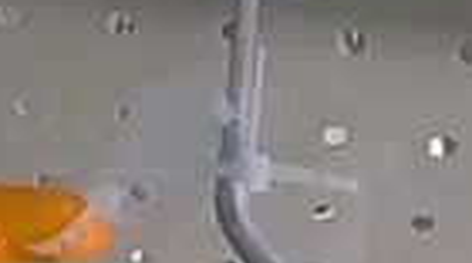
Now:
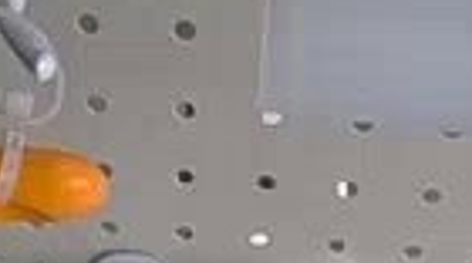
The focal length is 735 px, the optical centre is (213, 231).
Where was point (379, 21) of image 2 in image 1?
out of view
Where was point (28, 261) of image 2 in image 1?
out of view
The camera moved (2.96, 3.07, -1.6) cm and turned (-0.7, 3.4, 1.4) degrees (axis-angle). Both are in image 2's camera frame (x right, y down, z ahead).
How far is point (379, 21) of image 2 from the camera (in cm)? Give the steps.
In image 1: out of view, so can't triangulate
Depth by eye ≈ 11.1 cm
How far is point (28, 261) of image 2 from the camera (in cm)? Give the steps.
In image 1: out of view, so can't triangulate
Depth by eye ≈ 30.0 cm
